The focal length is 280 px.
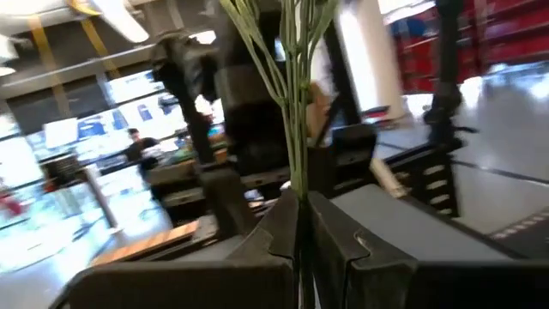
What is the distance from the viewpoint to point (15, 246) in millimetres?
3716

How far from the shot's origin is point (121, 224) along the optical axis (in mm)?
3541

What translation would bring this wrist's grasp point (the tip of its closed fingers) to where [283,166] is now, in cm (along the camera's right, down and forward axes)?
(-0.5, -1.1, 13.5)

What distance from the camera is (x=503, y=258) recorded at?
0.348 metres

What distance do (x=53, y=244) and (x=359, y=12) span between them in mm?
5404

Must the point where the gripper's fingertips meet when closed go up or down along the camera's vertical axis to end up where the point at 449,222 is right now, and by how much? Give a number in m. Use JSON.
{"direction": "down", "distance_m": 0.087}

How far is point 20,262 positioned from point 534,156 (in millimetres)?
5553

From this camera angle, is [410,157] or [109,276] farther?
[410,157]

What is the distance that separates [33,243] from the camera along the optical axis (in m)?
3.749

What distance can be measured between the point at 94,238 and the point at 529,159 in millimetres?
4712

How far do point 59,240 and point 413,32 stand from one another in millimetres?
5818

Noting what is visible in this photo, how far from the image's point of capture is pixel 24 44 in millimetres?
3591

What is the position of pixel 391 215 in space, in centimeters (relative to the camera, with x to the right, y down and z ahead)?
(21.6, 10.9, 52.4)

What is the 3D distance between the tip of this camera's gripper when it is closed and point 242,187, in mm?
136

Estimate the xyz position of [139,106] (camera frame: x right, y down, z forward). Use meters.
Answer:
(-1.880, -0.699, 3.769)

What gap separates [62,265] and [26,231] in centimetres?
140.1

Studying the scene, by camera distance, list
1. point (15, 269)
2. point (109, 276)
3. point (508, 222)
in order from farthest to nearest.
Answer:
1. point (15, 269)
2. point (508, 222)
3. point (109, 276)

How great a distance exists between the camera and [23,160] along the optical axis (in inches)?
145.20

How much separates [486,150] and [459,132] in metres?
2.580

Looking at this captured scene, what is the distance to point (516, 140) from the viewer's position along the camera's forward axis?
9.095 ft

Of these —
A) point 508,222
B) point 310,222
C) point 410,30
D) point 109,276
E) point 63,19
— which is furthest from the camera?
point 410,30

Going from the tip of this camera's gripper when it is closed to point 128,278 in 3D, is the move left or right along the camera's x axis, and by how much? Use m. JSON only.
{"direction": "left", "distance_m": 0.029}

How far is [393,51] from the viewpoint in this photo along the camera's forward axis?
4358 mm

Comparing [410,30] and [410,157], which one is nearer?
[410,157]

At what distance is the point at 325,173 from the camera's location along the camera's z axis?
22.7cm

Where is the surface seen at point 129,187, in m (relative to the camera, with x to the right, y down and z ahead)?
(-1.966, 0.401, 3.666)

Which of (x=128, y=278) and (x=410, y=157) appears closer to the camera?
(x=128, y=278)
